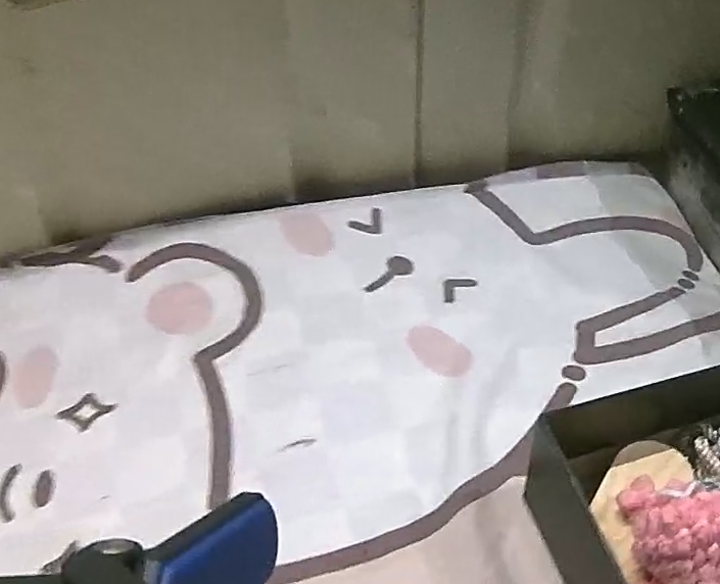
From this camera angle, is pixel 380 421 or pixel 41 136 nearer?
pixel 380 421

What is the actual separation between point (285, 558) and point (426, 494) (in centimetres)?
8.0

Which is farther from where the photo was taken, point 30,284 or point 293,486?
point 30,284

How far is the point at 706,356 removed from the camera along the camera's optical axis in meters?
0.430

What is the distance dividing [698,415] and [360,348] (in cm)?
19.9

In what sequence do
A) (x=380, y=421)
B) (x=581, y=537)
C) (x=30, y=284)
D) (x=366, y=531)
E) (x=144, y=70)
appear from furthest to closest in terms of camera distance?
(x=30, y=284) > (x=144, y=70) > (x=380, y=421) > (x=366, y=531) > (x=581, y=537)

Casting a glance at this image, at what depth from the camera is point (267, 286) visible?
49.5cm

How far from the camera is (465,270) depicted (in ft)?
1.629

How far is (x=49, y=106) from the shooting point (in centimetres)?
45.5

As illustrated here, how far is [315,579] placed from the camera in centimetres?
35.0

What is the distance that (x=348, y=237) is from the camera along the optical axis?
518 millimetres

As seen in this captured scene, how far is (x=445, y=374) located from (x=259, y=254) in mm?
158

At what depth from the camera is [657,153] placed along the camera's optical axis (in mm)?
576

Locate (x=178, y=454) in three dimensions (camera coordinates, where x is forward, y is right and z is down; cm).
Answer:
(40.9, -10.3, 8.8)

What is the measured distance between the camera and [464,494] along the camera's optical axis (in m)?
0.376

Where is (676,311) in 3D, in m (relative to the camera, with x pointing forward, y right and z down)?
(0.457, 0.201, 0.012)

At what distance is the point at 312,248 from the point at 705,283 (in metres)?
0.270
